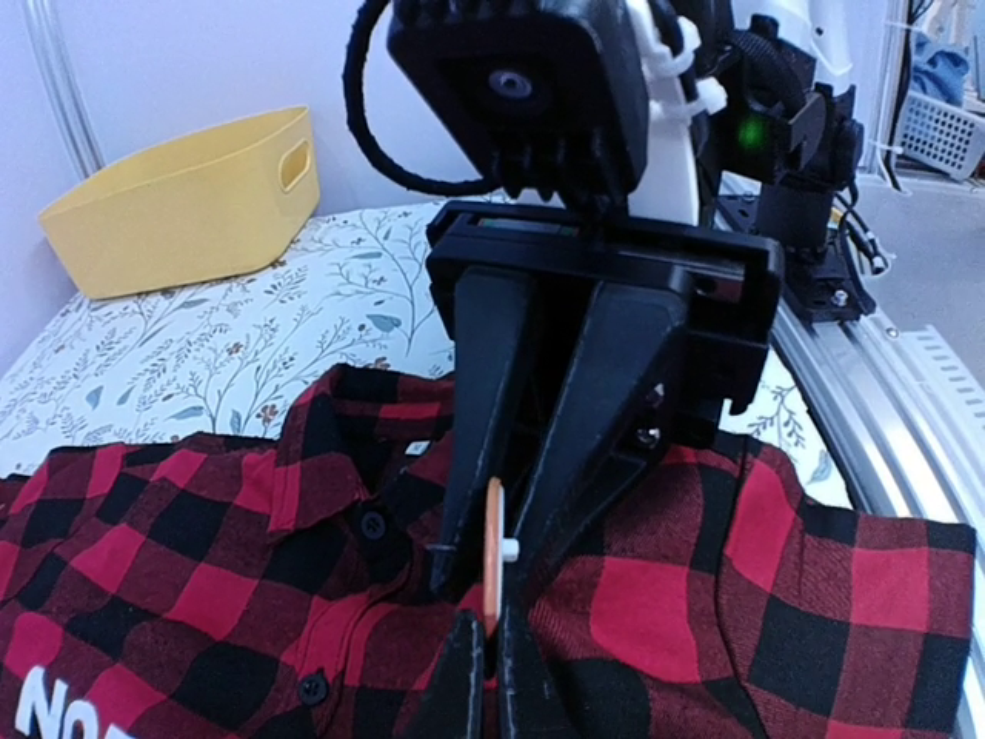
If the two vertical halves of the frame changed places, would the clothing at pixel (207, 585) be found to the left of the centre line?
Answer:
no
Is the yellow basket at pixel (203, 207) neither right of the centre nor in the exact middle of the photo?
Answer:
yes
